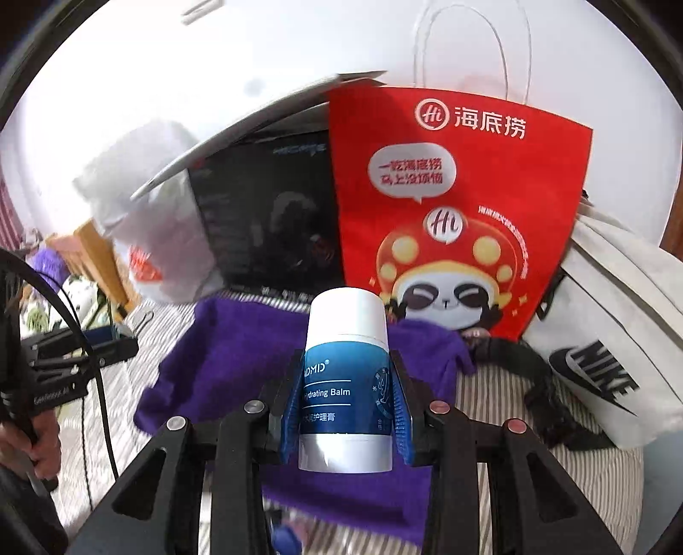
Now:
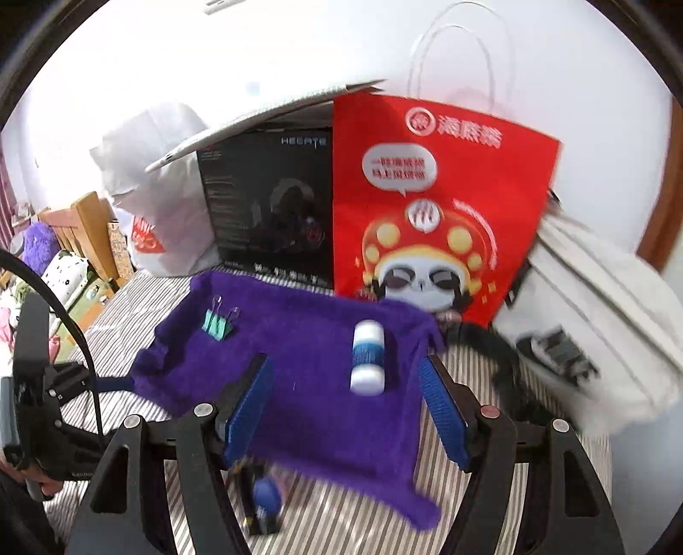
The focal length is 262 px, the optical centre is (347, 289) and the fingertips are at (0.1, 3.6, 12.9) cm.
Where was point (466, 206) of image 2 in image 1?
[491, 210]
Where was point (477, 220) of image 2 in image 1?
[505, 226]
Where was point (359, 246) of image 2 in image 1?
[373, 263]
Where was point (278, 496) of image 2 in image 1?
[298, 541]
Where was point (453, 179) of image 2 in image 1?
[475, 181]
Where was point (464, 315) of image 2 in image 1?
[493, 331]
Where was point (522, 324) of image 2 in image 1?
[556, 337]
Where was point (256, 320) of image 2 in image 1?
[266, 349]
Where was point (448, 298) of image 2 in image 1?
[475, 315]
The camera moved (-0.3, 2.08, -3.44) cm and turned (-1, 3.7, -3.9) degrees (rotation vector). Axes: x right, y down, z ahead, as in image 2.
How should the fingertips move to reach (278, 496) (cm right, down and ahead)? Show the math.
Match in image 1: (298, 541)
Lens distortion: too large to triangulate
Depth ≈ 16.6 cm
Right of the camera ≈ -5.8 cm
Down from the camera ≈ 17.7 cm
From the fingertips = (right, down, depth) - fingertips = (-5.8, 17.7, 16.6) - (0.1, 3.6, 12.9) = (-5.9, 14.1, 3.7) cm
Would closing now pinch that exact spot? no
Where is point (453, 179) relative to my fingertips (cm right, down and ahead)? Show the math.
Match in image 1: (475, 181)
Lens distortion: too large to triangulate
Depth ≈ 22.5 cm
Right of the camera ≈ 10.3 cm
Down from the camera ≈ -10.7 cm
From the fingertips = (right, down, depth) - fingertips = (10.3, -10.7, 22.5) - (0.1, 3.6, 12.9) = (10.2, -14.3, 9.6) cm
Would closing now pinch that exact spot? no
